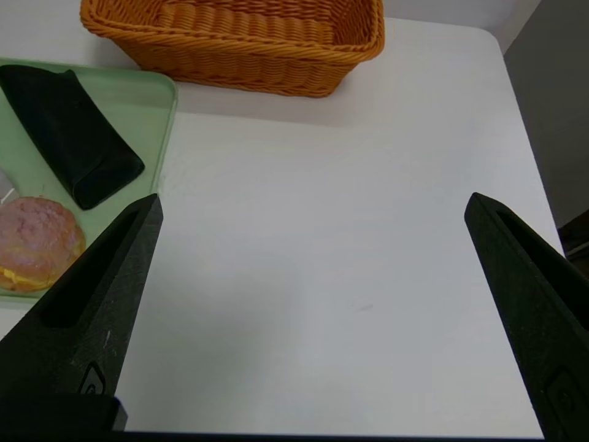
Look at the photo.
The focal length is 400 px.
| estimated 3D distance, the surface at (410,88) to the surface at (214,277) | 0.329 meters |
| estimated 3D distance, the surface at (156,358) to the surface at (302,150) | 0.246 meters |
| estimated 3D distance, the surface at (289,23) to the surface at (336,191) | 0.253 meters |
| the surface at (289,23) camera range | 0.509 meters |
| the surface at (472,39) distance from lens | 0.551 meters |
